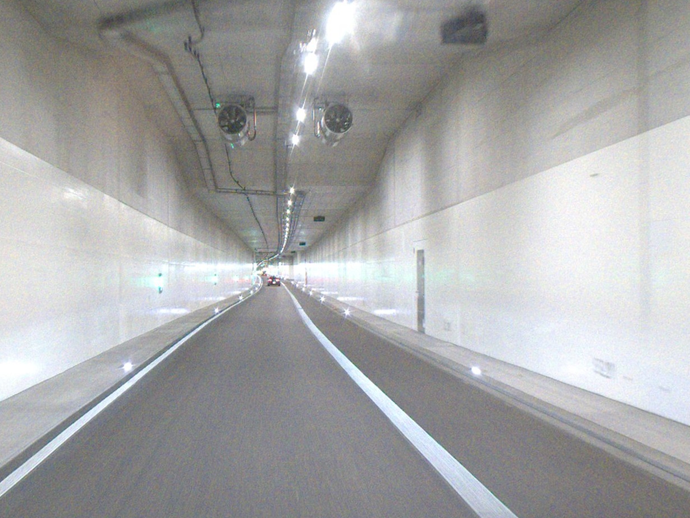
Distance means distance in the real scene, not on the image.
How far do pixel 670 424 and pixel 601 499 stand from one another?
3210 millimetres

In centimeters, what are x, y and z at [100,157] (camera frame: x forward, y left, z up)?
(1765, 482, 191)

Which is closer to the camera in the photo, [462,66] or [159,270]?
[462,66]

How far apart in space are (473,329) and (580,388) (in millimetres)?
7155

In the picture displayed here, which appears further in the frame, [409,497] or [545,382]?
[545,382]

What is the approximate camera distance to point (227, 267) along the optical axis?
62112 mm

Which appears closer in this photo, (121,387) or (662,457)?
(662,457)

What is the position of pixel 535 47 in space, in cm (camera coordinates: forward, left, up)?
(1462, -298, 315)

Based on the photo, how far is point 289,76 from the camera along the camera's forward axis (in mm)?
20772

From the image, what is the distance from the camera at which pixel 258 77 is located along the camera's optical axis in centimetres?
2140

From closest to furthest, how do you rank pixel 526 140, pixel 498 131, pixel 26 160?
pixel 26 160, pixel 526 140, pixel 498 131

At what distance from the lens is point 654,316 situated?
419 inches

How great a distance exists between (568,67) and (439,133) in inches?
369

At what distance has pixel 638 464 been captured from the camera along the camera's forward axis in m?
7.63

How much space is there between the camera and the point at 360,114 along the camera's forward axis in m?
27.0

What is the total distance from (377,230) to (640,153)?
24.9m

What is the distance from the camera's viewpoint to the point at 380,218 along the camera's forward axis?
113 feet

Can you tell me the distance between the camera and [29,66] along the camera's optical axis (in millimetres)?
12220

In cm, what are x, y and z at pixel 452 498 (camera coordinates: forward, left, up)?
(647, -75, -161)

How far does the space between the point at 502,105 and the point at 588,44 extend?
4.31 metres

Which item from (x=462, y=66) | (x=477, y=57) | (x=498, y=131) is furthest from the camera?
(x=462, y=66)

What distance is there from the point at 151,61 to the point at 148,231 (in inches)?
327

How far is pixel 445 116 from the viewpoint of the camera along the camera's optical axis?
21.7 meters
